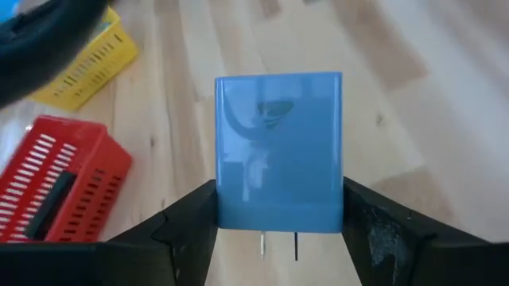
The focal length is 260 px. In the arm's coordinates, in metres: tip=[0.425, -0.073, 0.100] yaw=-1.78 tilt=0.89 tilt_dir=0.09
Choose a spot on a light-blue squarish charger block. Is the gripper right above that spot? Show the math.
Light-blue squarish charger block: at (277, 143)
Going straight down, the gripper lands at: (279, 190)
Error right in the picture ~ 0.008 m
Error up in the picture ~ 0.007 m
Picture right, in the arm's axes = (cos(yaw), sin(yaw)) = (cos(-1.78), sin(-1.78)) = (-0.208, -0.978)
Picture up, in the arm's axes = (-sin(yaw), cos(yaw)) = (0.978, -0.208)
Move = error right * picture right + error up * picture up = 0.008 * (-0.208, -0.978) + 0.007 * (0.978, -0.208) = (0.005, -0.009) m
New position = tip + move = (0.425, -0.073) + (0.005, -0.009) = (0.430, -0.082) m
Distance to move = sqrt(0.005**2 + (-0.009)**2) = 0.010 m
Lined up (within 0.02 m)? 0.010 < 0.02, so yes
